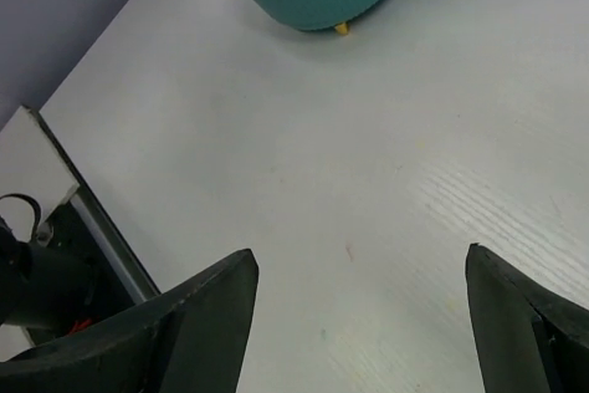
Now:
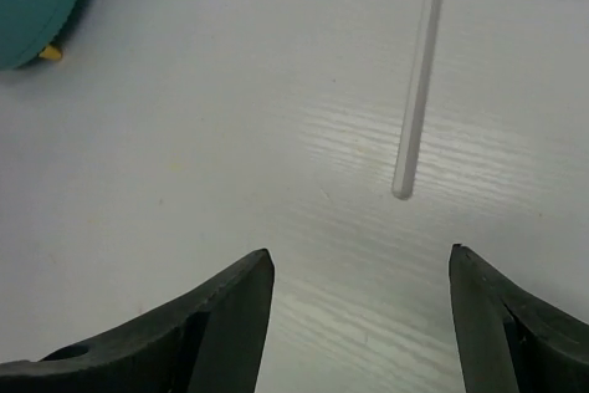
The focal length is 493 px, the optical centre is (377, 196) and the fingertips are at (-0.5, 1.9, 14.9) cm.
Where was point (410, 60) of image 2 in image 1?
out of view
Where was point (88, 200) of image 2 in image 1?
[330, 147]
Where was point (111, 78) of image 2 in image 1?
[385, 61]
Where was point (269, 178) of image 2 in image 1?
[505, 180]
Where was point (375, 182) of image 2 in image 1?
out of view
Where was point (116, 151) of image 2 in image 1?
[369, 117]
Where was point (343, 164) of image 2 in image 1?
[580, 189]
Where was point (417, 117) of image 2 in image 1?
out of view
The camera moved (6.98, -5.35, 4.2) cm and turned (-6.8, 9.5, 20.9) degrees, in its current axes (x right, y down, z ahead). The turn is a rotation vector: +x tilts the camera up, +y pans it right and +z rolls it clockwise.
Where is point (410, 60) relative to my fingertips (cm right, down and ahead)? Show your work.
Same point in image 1: out of view, so can't triangulate
Depth ≈ 23.5 cm
Right of the camera = (x - centre x) * depth / focal length = (410 - 377) * 23.5 / 493 = 1.6 cm
Down from the camera = (y - centre y) * depth / focal length = (60 - 196) * 23.5 / 493 = -6.5 cm
Offset = (right, down, depth) - fingertips = (1.6, -6.5, 23.5) - (-0.5, 1.9, 14.9) = (2.1, -8.4, 8.6) cm
Between the fingers? no
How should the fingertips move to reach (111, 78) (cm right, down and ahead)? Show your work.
Same point in image 1: (385, 61)
Lens distortion: small
With the camera's turn undone = (385, 61) rotated by (6.8, -9.5, -20.9) degrees = (240, 15)
Shift in x = 240 - 111 = 129 px
Pixels from centre = 240 - 377 = -137 px
Depth = (focal length * move right - pixels from centre * move ahead) / shift = (493 * 6.98 - (-137) * 4.2) / 129 = (3441.14 - (-575.4)) / 129 = 4016.54 / 129 = 31.1 cm
Right of the camera ≈ -17.0 cm
Down from the camera ≈ -7.5 cm
Offset = (right, down, depth) - fingertips = (-17.0, -7.5, 31.1) - (-0.5, 1.9, 14.9) = (-16.5, -9.4, 16.2) cm
Between the fingers? no
